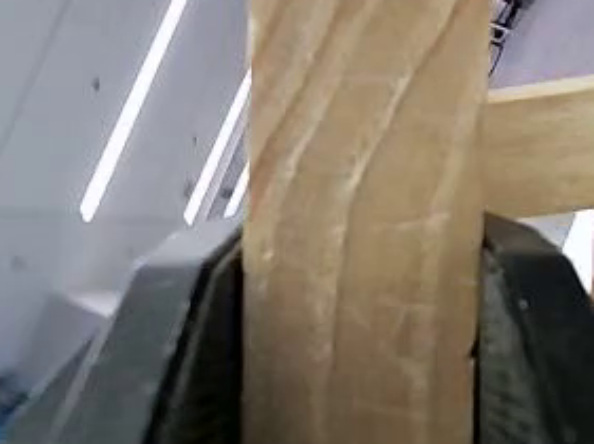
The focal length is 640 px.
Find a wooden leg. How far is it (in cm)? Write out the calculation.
Pixel: (370, 13)
Edges: (243, 257), (475, 265)
Size in pixels = sqrt((475 - 243)^2 + (265 - 257)^2) = 232 px
Actual size: about 2.8 cm
Depth = focal length * actual size / size in pixels = 640 * 2.8 / 232 = 7.7 cm
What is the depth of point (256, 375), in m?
0.077
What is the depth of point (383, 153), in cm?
7.8
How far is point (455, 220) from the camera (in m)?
0.078
